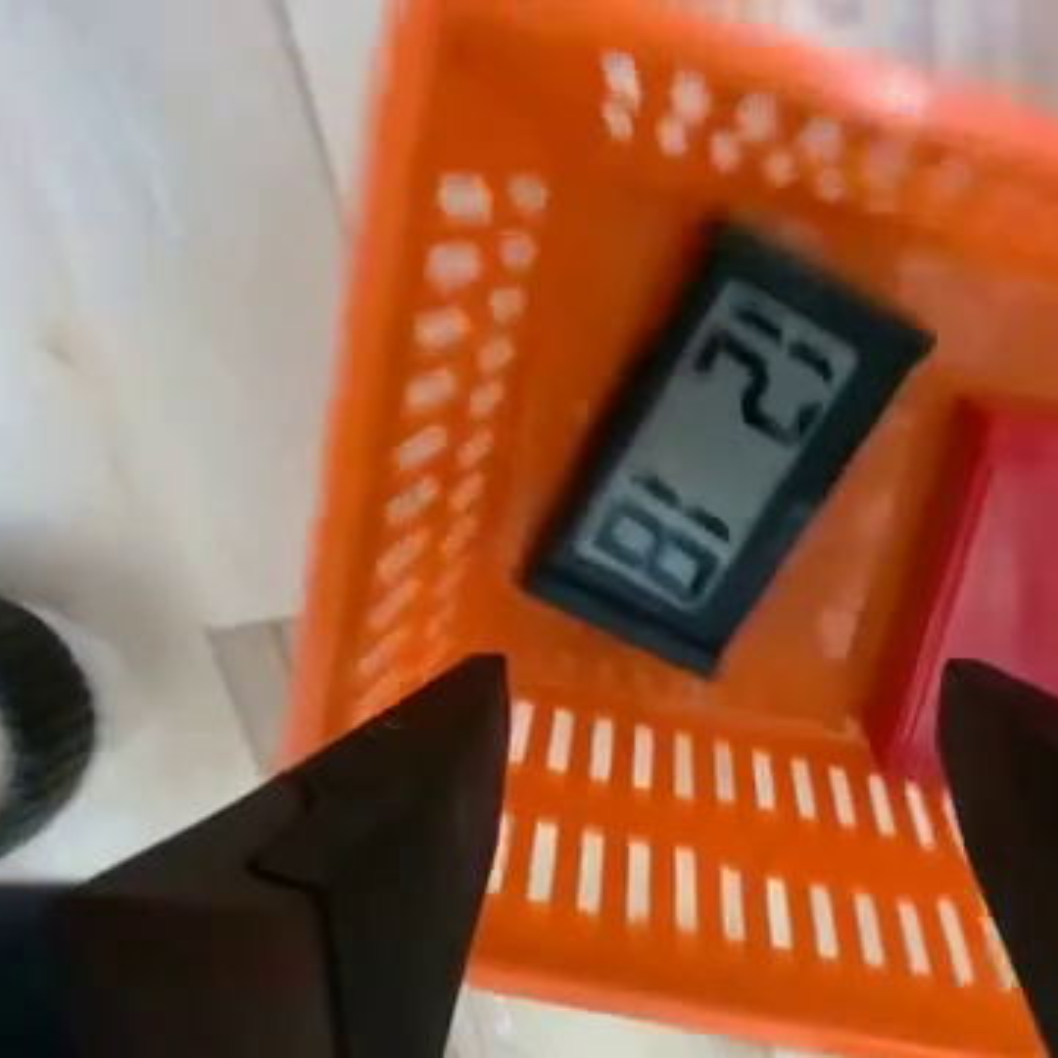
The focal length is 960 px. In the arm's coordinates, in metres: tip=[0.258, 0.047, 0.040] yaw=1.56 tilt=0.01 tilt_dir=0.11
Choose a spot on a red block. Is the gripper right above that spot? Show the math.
Red block: pixel (1047, 574)
Where the gripper would land: (704, 566)
Error right in the image ~ 0.052 m
Error up in the image ~ -0.001 m
Image right, in the arm's axes = (cos(yaw), sin(yaw)) = (cos(1.56), sin(1.56)) = (0.011, 1.000)
Image up, in the arm's axes = (-sin(yaw), cos(yaw)) = (-1.000, 0.011)
Move = error right * image right + error up * image up = 0.052 * (0.011, 1.000) + (-0.001) * (-1.000, 0.011) = (0.002, 0.052) m
Goal = tip + move = (0.258, 0.047) + (0.002, 0.052) = (0.260, 0.099) m
Length of the move = sqrt(0.002**2 + 0.052**2) = 0.052 m
Lined up (within 0.02 m)? 0.052 >= 0.02, so no
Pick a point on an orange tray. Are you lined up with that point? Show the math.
Orange tray: pixel (665, 853)
Where the gripper would land: (704, 566)
Error right in the image ~ -0.006 m
Error up in the image ~ -0.040 m
Image right, in the arm's axes = (cos(yaw), sin(yaw)) = (cos(1.56), sin(1.56)) = (0.011, 1.000)
Image up, in the arm's axes = (-sin(yaw), cos(yaw)) = (-1.000, 0.011)
Move = error right * image right + error up * image up = -0.006 * (0.011, 1.000) + (-0.040) * (-1.000, 0.011) = (0.040, -0.006) m
Goal = tip + move = (0.258, 0.047) + (0.040, -0.006) = (0.298, 0.041) m
Length of the move = sqrt(0.040**2 + (-0.006)**2) = 0.040 m
Lined up (within 0.02 m)? 0.040 >= 0.02, so no
